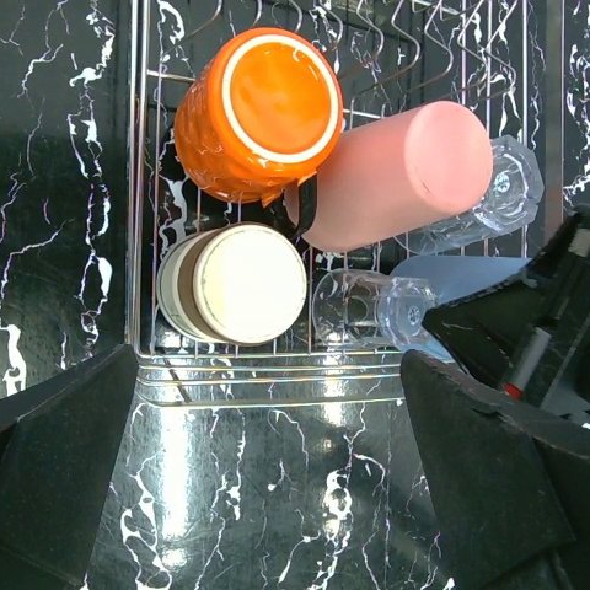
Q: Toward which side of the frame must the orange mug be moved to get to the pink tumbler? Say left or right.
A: right
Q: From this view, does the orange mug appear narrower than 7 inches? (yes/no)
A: yes
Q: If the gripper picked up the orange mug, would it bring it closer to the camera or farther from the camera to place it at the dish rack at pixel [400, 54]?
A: farther
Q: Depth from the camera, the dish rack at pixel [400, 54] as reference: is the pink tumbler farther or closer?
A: closer
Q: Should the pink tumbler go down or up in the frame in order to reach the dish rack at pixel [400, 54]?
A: up
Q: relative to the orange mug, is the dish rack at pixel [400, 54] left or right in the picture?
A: right
